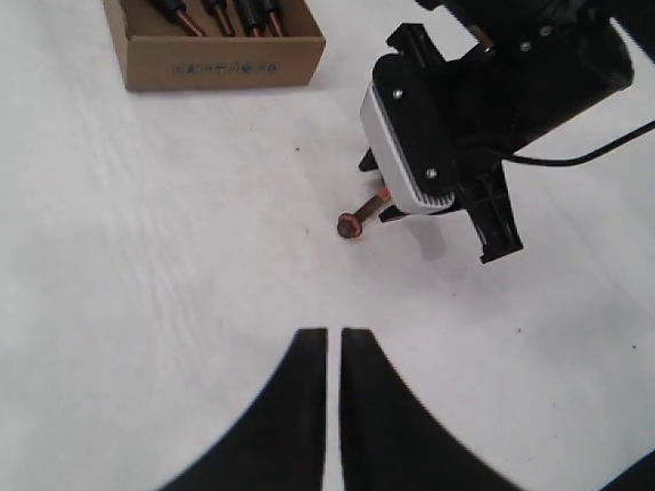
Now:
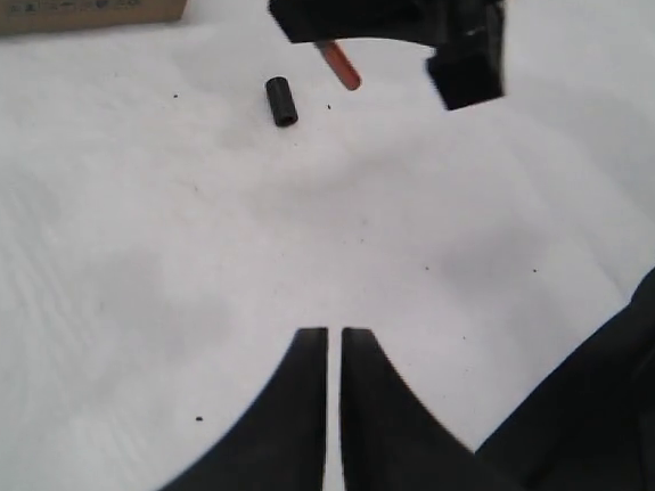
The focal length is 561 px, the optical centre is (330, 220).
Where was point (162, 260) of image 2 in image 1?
[273, 289]
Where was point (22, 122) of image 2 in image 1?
[173, 162]
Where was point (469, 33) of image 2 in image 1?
moved
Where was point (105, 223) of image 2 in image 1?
[229, 252]
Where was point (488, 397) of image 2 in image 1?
[575, 464]
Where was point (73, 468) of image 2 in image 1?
[183, 462]
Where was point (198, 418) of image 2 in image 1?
hidden
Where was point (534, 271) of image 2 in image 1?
[632, 349]
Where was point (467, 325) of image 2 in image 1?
[557, 389]
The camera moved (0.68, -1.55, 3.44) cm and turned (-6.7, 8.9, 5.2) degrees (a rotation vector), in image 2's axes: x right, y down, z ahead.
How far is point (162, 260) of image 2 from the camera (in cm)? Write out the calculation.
Same point in image 1: (273, 289)
Lens distortion: small
Corrected for the turn = (273, 289) rotated by (6.7, -8.9, -5.2) degrees = (187, 233)
Disparity in y = 233 - 260 = -27 px
Pixels from centre = 233 - 220 = 13 px
Depth = (focal length * move down - pixels from centre * move ahead) / disparity = (561 * (-1.55) - 13 * 3.44) / (-27) = (-869.55 - 44.72) / (-27) = -914.27 / (-27) = 33.9 cm
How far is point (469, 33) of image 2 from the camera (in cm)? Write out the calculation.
Same point in image 1: it moved, so can't triangulate
Estimated depth ~ 22.9 cm
